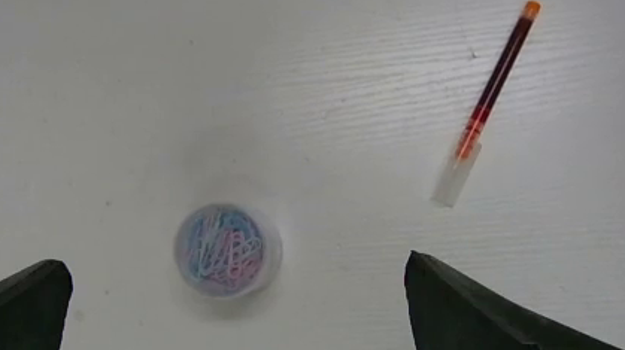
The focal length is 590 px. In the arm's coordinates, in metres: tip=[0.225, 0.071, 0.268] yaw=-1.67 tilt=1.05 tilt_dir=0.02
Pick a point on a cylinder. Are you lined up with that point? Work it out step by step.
Cylinder: at (236, 262)
Where the gripper would land, going straight down: (328, 282)
Offset right in the picture ≈ -0.049 m
Offset up in the picture ≈ 0.011 m
Picture right, in the arm's axes = (cos(yaw), sin(yaw)) = (cos(-1.67), sin(-1.67)) = (-0.099, -0.995)
Picture up, in the arm's axes = (-sin(yaw), cos(yaw)) = (0.995, -0.099)
Move = offset right × picture right + offset up × picture up = -0.049 × (-0.099, -0.995) + 0.011 × (0.995, -0.099) = (0.016, 0.048) m
Target = tip + move = (0.225, 0.071) + (0.016, 0.048) = (0.241, 0.119) m
Distance to move = √(0.016² + 0.048²) = 0.051 m
Lined up (within 0.02 m)? 0.051 ≥ 0.02, so no
